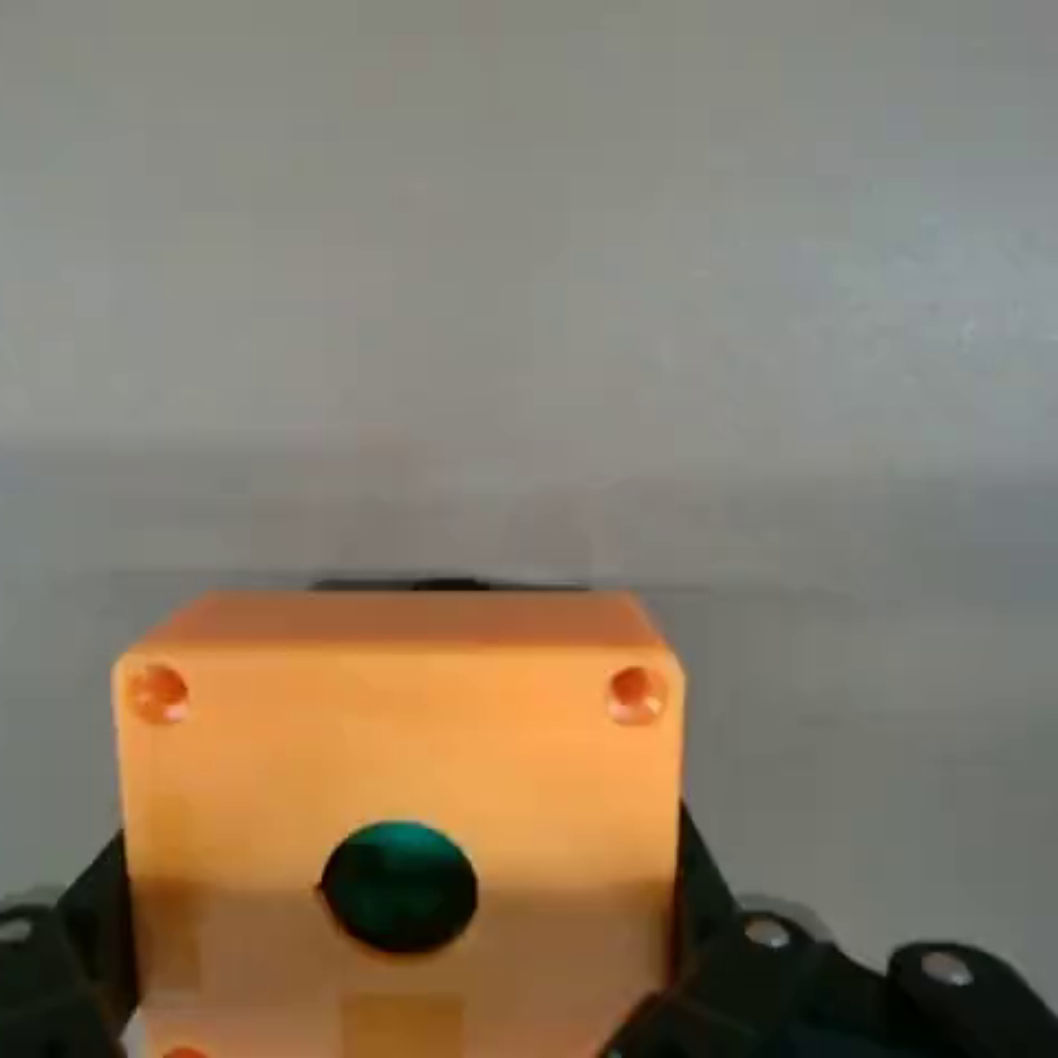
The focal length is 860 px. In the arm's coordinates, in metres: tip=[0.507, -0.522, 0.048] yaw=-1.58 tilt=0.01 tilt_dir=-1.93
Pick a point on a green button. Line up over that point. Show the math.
Green button: at (397, 889)
Going straight down, the gripper lands at: (421, 818)
Error right in the picture: about -0.001 m
Error up in the picture: about 0.006 m (as if seen from straight overhead; perspective puts the point's pixel below the landing spot)
Picture right, in the arm's axes = (cos(yaw), sin(yaw)) = (cos(-1.58), sin(-1.58)) = (-0.009, -1.000)
Picture up, in the arm's axes = (-sin(yaw), cos(yaw)) = (1.000, -0.009)
Move = error right * picture right + error up * picture up = -0.001 * (-0.009, -1.000) + 0.006 * (1.000, -0.009) = (0.006, 0.001) m
Target = tip + move = (0.507, -0.522) + (0.006, 0.001) = (0.513, -0.521) m
Distance to move = sqrt(0.006^2 + 0.001^2) = 0.006 m
Lined up to begin with (within 0.02 m)? 0.006 < 0.02, so yes
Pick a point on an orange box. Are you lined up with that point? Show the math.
Orange box: at (397, 774)
Going straight down, the gripper lands at: (421, 818)
Error right in the picture: about 0.000 m
Error up in the picture: about 0.024 m
Picture right, in the arm's axes = (cos(yaw), sin(yaw)) = (cos(-1.58), sin(-1.58)) = (-0.009, -1.000)
Picture up, in the arm's axes = (-sin(yaw), cos(yaw)) = (1.000, -0.009)
Move = error right * picture right + error up * picture up = 0.000 * (-0.009, -1.000) + 0.024 * (1.000, -0.009) = (0.024, 0.000) m
Target = tip + move = (0.507, -0.522) + (0.024, 0.000) = (0.531, -0.522) m
Distance to move = sqrt(0.024^2 + 0.000^2) = 0.024 m
Lined up (within 0.02 m)? 0.024 >= 0.02, so no
